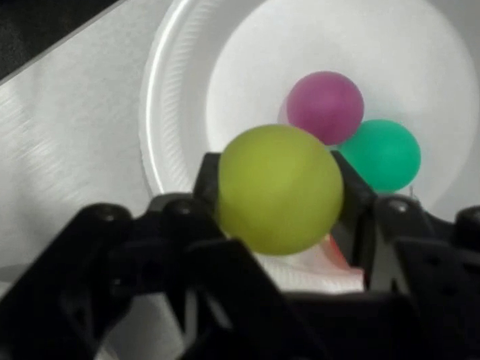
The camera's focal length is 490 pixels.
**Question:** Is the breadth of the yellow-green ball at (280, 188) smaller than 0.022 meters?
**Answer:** no

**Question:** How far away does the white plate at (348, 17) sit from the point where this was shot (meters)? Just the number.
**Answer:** 0.276

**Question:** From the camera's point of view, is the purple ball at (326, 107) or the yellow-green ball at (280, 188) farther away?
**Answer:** purple ball

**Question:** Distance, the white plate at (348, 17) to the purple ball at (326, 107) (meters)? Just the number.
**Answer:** 0.061

